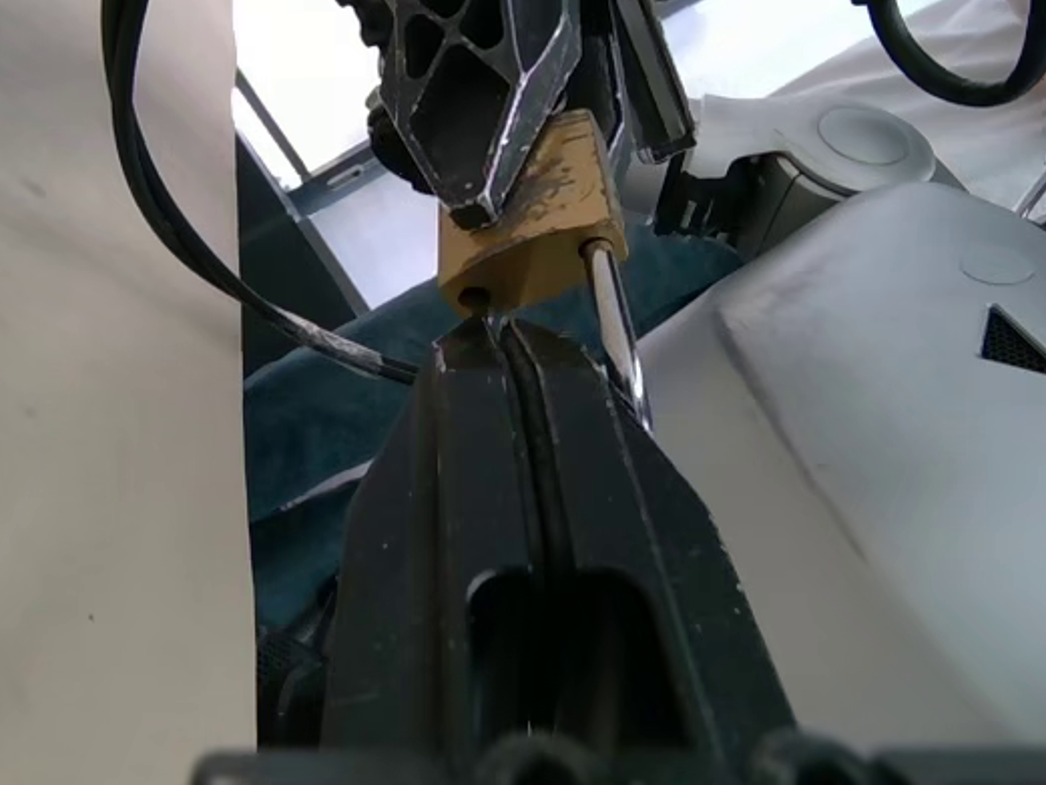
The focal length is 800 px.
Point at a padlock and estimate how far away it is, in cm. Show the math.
Position in the image: (520, 231)
Endpoints: (446, 295), (616, 270)
Apparent size = √((616 − 446)² + (295 − 270)²) = 172 px
Physical size ≈ 2.3 cm
Distance from the camera = focal length × physical size / apparent size = 800 × 2.3 / 172 = 10.7 cm
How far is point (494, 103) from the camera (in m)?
0.101
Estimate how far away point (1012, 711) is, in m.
0.175
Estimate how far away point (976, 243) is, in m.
0.237
